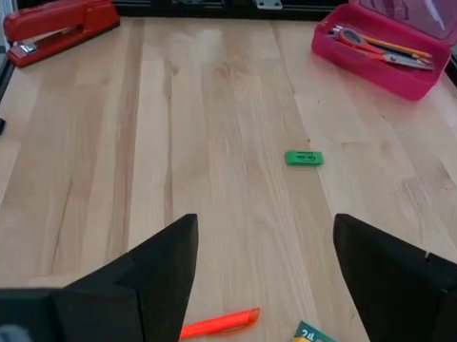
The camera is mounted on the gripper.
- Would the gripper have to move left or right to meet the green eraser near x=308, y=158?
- right
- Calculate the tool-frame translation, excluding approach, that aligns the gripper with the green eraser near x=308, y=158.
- right: 0.09m / down: 0.07m
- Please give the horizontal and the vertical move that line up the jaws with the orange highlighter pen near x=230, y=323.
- left: 0.01m / down: 0.18m
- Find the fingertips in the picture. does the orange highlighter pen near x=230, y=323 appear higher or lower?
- lower
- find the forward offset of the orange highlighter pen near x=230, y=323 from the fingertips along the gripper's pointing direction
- ~0.12m
